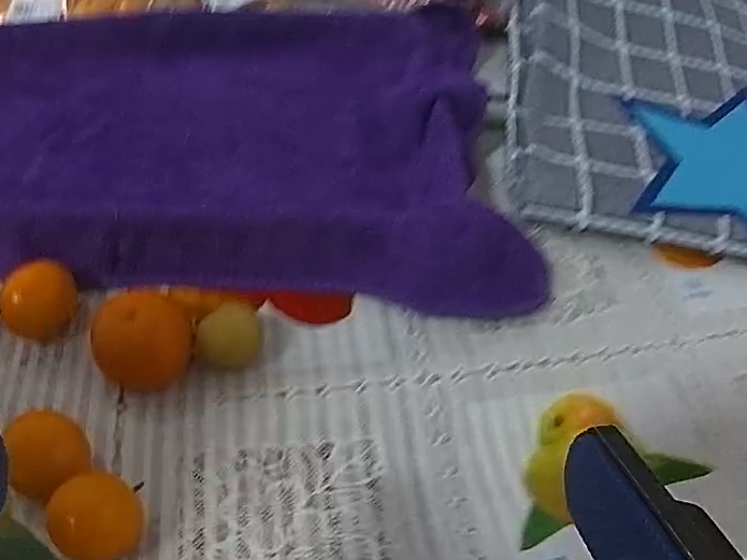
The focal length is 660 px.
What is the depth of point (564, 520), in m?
0.208
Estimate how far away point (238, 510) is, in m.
0.220
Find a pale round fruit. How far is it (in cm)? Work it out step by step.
Location: (228, 339)
Edges: (228, 301), (228, 369)
Apparent size = 369 - 301 = 68 px
True size ≈ 2.7 cm
Distance = focal length · true size / apparent size = 660 · 2.7 / 68 = 26.2 cm
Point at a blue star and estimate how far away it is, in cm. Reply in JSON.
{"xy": [723, 159], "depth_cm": 32.6}
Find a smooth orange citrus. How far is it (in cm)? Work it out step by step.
Location: (139, 333)
Edges: (141, 289), (141, 391)
Apparent size = 391 - 289 = 102 px
True size ≈ 4.0 cm
Distance = focal length · true size / apparent size = 660 · 4.0 / 102 = 25.9 cm
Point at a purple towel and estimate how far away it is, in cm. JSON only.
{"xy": [246, 149], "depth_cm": 36.7}
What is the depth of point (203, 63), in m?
0.435
